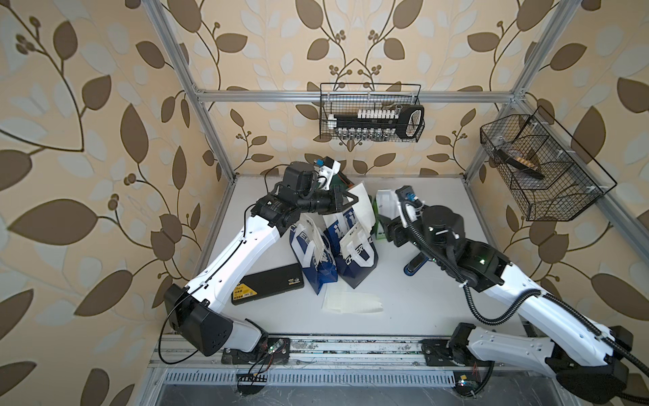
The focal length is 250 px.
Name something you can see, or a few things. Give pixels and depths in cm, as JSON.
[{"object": "blue stapler", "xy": [410, 269], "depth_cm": 90.9}, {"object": "dark object in right basket", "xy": [518, 165], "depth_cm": 75.3}]
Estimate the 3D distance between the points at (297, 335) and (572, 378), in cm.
65.4
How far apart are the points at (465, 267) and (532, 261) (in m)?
0.627
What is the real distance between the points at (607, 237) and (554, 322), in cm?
42.6
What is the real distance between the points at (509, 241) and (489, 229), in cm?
11.6
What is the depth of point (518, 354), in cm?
52.4
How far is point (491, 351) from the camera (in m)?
0.583
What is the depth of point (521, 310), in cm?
44.1
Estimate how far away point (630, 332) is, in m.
0.400
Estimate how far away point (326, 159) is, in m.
0.645
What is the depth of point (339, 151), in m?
1.140
